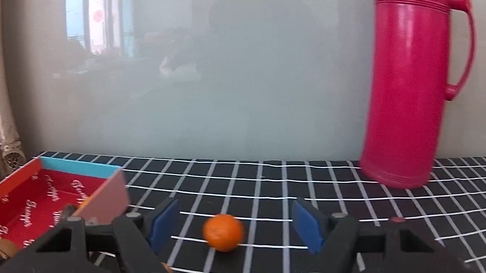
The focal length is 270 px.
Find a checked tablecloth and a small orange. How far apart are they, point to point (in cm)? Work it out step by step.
Checked tablecloth: pixel (316, 182), depth ≈ 39.6 cm
Small orange: pixel (223, 232), depth ≈ 25.8 cm
Offset across the image ≈ 13.6 cm
Depth offset = 39.6 - 25.8 = 13.8 cm
Total distance = √(offset across the image² + depth offset²) = √(13.6² + 13.8²) = 19.4 cm
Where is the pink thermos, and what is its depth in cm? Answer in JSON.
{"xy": [411, 66], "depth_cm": 31.4}
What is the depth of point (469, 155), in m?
0.446
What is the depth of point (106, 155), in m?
0.549
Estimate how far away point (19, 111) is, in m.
0.542
